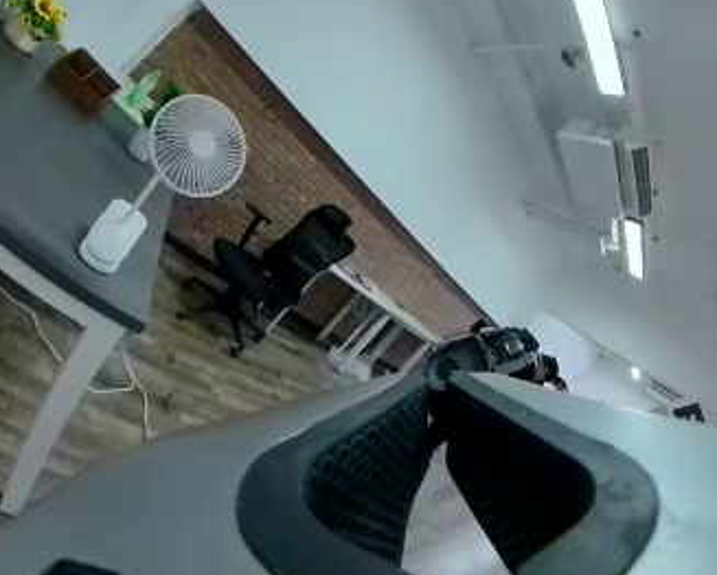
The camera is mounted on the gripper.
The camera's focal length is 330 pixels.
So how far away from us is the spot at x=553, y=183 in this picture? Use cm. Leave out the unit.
346.4

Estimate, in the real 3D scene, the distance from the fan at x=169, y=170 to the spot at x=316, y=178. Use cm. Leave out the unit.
243.6

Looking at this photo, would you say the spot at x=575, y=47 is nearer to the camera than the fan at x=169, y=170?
No.

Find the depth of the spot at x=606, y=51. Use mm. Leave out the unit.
1299

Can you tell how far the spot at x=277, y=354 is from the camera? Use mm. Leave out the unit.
2579

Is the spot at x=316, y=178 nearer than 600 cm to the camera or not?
Yes.

